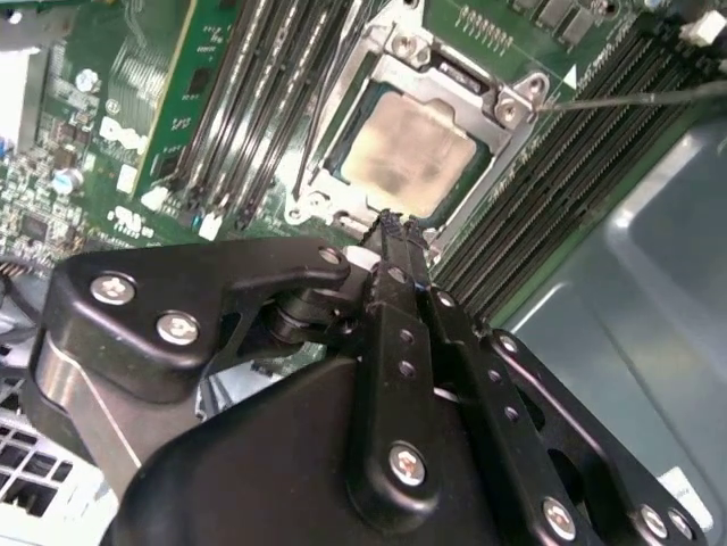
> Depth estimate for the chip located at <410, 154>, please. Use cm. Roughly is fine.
About 18 centimetres.
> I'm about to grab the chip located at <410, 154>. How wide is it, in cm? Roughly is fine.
About 4 centimetres.
